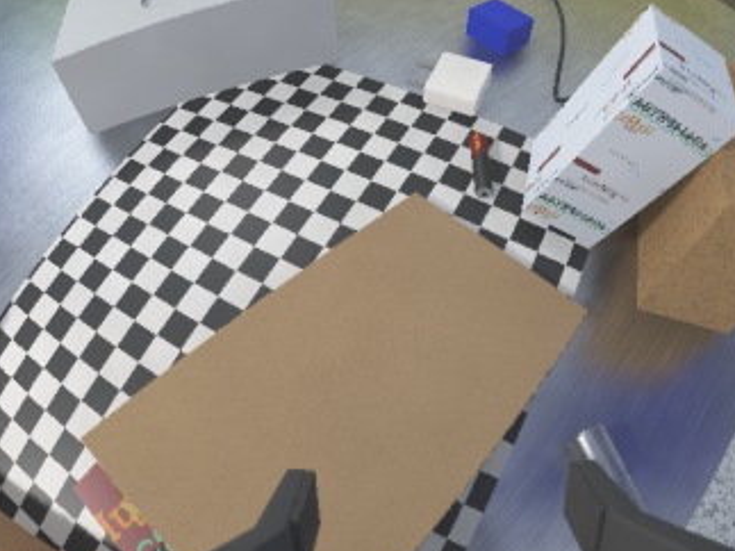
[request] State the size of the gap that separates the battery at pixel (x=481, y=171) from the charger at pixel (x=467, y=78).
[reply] 2.3 cm
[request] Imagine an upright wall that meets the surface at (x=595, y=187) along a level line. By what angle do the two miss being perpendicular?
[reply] 90 deg
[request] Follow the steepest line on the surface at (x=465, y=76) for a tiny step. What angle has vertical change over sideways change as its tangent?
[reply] 0 deg
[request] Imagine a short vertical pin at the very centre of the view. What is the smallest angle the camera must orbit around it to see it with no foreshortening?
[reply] 60 deg
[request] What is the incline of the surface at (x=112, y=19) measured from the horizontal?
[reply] 0 deg
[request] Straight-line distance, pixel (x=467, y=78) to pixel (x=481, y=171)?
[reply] 7.7 cm
